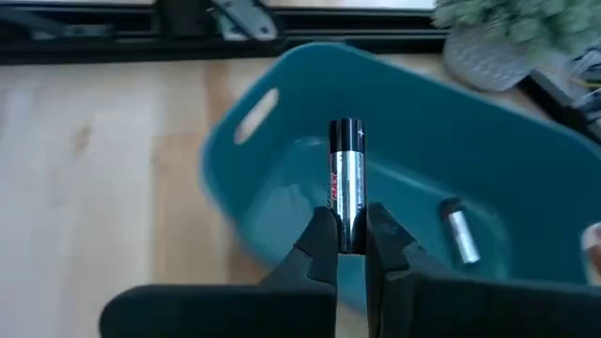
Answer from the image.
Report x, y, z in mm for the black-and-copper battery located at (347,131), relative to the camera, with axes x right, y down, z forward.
(15, -13, 103)
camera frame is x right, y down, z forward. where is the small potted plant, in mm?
(178, -123, 267)
